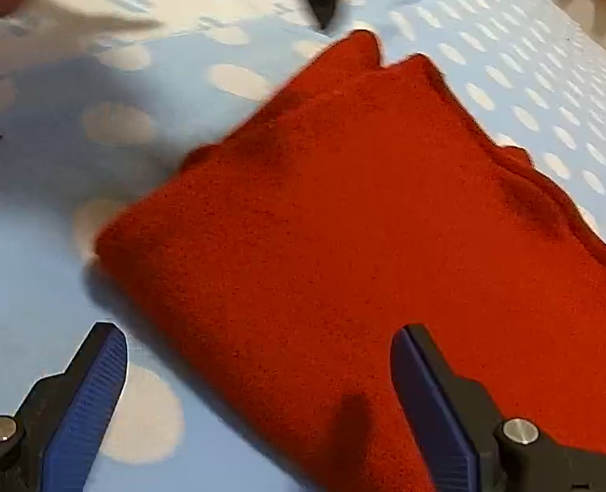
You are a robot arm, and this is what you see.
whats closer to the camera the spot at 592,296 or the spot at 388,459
The spot at 388,459
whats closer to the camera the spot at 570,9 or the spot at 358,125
The spot at 358,125
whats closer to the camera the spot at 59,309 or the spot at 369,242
The spot at 59,309
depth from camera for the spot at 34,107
16 cm
